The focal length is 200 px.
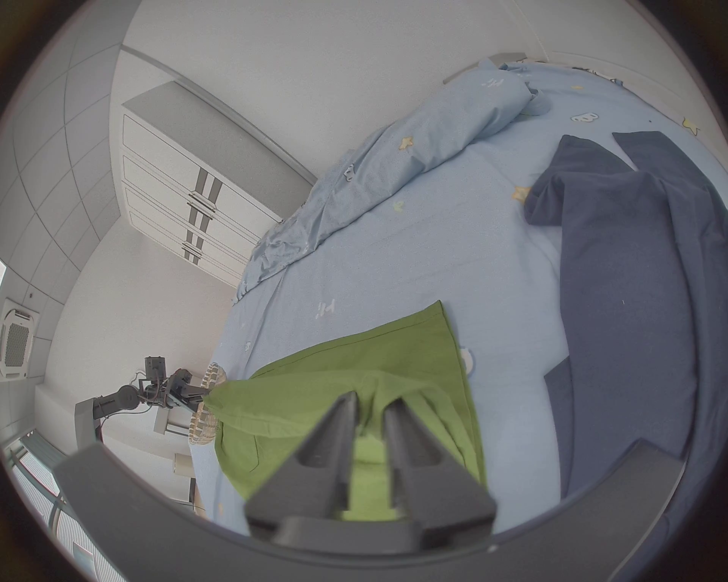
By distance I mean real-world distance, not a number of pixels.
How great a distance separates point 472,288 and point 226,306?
291.9cm

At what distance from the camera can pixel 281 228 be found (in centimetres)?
83.2

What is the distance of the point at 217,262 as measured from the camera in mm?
1785

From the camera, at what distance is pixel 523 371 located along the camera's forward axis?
0.11m

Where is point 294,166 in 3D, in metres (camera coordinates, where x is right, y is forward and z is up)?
(-0.543, 1.340, 0.986)

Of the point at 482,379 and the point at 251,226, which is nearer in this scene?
the point at 482,379

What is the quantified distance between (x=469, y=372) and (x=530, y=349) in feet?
0.17

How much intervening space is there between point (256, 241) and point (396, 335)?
5.184 feet

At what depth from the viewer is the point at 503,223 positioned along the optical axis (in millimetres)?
177

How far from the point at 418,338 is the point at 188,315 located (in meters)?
3.01

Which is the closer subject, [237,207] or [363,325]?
[363,325]

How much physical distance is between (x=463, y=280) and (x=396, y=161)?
0.30 m

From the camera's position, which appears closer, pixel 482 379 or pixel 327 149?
pixel 482 379

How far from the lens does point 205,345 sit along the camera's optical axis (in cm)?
227.8

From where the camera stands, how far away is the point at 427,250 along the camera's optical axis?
24.1 centimetres

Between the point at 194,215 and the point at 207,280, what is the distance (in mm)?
1206

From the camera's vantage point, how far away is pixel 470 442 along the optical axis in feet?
0.35

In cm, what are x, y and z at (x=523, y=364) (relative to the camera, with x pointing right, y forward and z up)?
(11.9, 11.6, -5.4)

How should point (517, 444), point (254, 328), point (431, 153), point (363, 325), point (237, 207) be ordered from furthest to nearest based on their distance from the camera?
point (237, 207), point (254, 328), point (431, 153), point (363, 325), point (517, 444)

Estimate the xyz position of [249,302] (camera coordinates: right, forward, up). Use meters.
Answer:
(-0.514, 0.817, -0.049)

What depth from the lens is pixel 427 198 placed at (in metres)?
0.29

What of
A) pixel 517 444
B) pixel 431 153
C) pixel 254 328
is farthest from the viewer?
pixel 254 328

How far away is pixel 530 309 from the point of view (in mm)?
128
